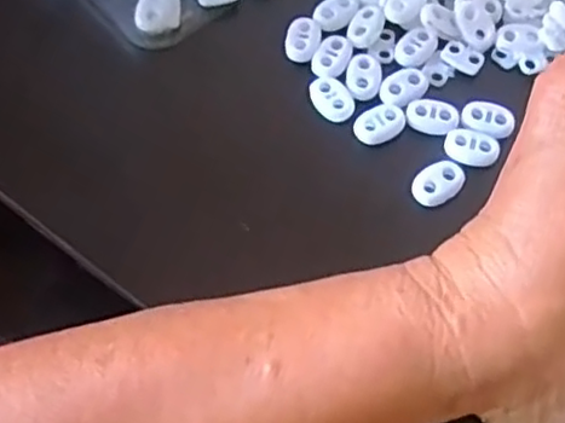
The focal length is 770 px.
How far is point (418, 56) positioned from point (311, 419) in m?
0.18

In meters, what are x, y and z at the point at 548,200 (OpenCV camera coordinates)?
(0.074, -0.003, 0.209)

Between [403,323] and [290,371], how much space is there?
35 millimetres

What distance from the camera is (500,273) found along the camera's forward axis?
0.21m

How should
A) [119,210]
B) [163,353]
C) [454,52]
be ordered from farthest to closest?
[119,210] > [454,52] > [163,353]

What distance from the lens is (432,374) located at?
0.22 metres

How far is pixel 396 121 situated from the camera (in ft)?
1.04

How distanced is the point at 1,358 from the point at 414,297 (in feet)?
0.42

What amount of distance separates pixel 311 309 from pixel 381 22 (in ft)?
0.54

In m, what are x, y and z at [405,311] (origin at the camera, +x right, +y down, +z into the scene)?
(0.035, 0.028, 0.216)

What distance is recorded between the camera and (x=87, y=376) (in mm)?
231

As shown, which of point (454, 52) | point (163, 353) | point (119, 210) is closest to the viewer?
point (163, 353)

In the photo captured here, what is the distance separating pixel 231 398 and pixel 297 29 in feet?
0.59

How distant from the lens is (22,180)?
2.163 ft

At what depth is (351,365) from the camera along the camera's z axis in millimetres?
216

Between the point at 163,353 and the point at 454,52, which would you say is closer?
the point at 163,353

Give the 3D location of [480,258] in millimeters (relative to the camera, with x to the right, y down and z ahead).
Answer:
(57, 13, 215)

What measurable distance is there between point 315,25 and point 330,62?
2.1 cm

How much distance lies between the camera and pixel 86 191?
2.245ft

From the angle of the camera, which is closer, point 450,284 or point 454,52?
point 450,284

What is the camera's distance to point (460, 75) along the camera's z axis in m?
0.33

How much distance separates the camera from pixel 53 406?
0.23 meters
